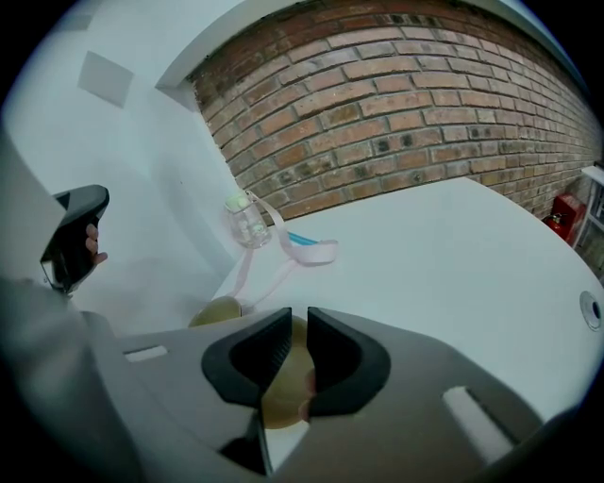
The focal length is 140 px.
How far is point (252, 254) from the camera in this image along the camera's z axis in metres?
0.42

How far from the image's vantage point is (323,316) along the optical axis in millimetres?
87

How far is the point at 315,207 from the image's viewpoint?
49.4cm

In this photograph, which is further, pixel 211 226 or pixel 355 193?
pixel 355 193

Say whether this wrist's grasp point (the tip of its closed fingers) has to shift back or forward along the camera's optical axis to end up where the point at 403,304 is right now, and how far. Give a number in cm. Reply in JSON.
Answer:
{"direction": "forward", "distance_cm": 4.6}

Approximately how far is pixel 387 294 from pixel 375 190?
360 millimetres

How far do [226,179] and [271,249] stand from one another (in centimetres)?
31.3

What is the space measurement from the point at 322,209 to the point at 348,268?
297mm

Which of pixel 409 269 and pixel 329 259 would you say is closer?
pixel 409 269

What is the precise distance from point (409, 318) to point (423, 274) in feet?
0.24

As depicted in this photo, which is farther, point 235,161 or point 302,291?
point 235,161

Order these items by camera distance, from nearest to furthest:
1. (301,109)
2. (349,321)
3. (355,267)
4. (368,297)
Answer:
(349,321), (368,297), (355,267), (301,109)

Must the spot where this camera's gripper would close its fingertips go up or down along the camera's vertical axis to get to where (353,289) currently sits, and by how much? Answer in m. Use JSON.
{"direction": "down", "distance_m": 0.024}

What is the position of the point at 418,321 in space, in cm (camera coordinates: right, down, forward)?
(14.0, 9.9, 12.7)

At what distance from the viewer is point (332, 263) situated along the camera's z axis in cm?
26.6

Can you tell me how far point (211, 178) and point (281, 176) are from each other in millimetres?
236

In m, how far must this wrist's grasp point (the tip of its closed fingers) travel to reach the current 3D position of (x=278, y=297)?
0.15

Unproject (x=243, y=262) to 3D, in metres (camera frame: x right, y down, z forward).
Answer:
(-0.168, 0.070, 0.398)

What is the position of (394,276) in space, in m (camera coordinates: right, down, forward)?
(0.143, 0.058, 0.190)

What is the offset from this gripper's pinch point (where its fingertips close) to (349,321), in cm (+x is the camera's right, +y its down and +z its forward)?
(3.8, -0.1, -2.6)

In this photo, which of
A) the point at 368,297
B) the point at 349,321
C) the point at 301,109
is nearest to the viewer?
the point at 349,321

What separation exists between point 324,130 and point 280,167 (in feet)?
0.58

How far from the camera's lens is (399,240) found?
243 millimetres

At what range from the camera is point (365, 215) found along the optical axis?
36.1 cm

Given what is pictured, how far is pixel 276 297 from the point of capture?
24.8cm

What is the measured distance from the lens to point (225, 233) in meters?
0.43

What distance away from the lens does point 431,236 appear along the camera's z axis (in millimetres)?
213
